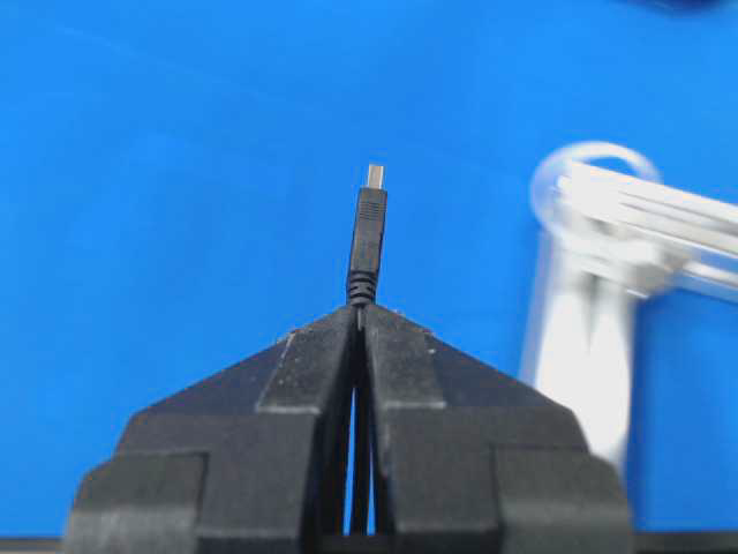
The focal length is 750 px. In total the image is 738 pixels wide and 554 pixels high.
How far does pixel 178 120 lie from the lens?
0.344m

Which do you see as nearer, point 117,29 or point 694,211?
point 694,211

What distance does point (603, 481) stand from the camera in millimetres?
69

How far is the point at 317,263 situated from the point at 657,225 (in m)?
0.141

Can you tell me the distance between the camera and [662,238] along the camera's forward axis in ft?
0.997

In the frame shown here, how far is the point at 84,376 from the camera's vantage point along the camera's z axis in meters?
0.265

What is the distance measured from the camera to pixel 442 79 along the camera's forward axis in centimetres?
38.7

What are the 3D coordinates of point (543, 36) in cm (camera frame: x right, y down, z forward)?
(10.1, -14.1, 42.1)

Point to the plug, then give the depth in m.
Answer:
[370,229], 0.168 m

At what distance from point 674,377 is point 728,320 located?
4.4 centimetres

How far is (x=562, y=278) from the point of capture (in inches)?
11.26

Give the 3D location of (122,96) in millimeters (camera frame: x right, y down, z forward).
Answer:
(-112, -89, 348)

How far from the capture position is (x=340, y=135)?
0.352 m

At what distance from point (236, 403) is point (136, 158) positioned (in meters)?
0.266

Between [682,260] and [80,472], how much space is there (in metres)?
0.240

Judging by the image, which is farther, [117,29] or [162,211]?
[117,29]

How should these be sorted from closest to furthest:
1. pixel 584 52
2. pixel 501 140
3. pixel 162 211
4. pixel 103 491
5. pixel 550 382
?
pixel 103 491 → pixel 550 382 → pixel 162 211 → pixel 501 140 → pixel 584 52

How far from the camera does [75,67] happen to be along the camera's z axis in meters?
0.355
